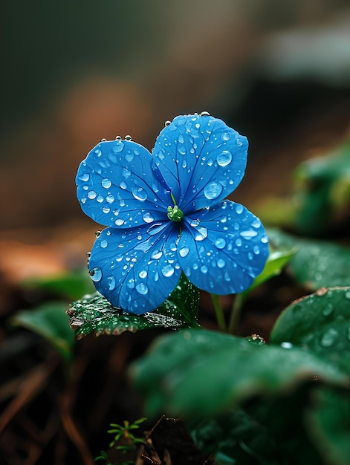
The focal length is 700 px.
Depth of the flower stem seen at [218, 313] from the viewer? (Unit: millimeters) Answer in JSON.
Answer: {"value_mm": 130}
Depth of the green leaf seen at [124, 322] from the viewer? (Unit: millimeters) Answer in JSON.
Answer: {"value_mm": 115}
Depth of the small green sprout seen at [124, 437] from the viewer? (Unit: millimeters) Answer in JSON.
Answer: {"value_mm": 129}
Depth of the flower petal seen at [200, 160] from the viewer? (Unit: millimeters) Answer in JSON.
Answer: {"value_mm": 124}
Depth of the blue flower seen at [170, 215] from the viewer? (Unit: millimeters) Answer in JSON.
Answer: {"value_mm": 124}
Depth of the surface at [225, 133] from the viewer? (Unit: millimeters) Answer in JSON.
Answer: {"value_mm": 121}
